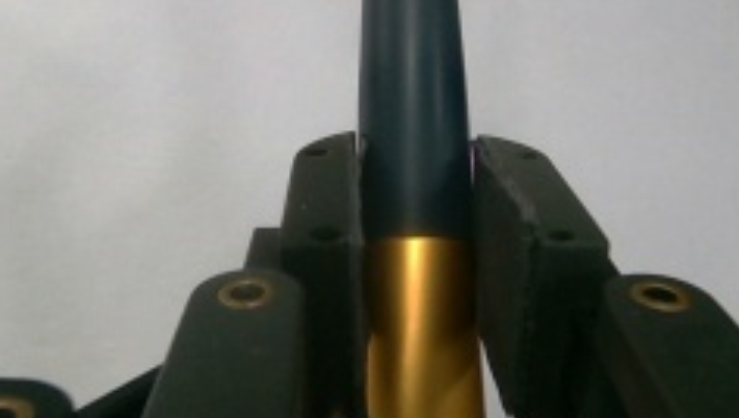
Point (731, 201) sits 22.7 centimetres from the camera.
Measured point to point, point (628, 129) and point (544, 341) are 17.6 centimetres apart.
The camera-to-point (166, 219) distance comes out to 19.6 centimetres.
